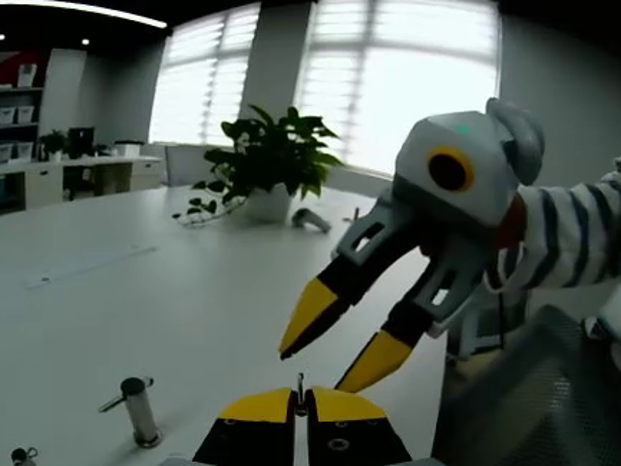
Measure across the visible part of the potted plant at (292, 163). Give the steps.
True size ≈ 37.2 cm
Opposite edges: (213, 165), (341, 162)
Size in pixels = √((341 - 213)² + (165 - 162)²) = 128 px
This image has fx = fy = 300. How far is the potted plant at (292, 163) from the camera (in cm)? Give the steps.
Depth = focal length × true size / size in pixels = 300 × 37.2 / 128 = 87.2 cm
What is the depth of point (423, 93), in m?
2.060
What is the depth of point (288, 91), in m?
2.536
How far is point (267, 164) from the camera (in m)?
0.842
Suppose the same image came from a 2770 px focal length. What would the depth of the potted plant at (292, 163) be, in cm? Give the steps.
Depth = focal length × true size / size in pixels = 2770 × 37.2 / 128 = 805.0 cm
